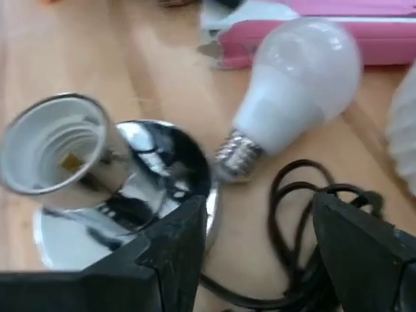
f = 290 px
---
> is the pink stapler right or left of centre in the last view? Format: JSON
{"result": "right"}
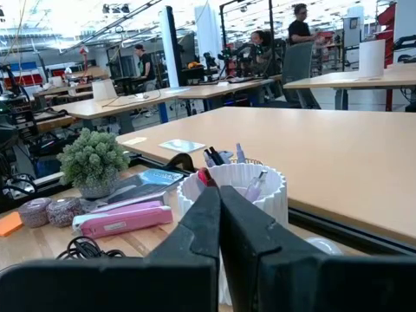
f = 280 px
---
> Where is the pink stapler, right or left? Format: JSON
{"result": "left"}
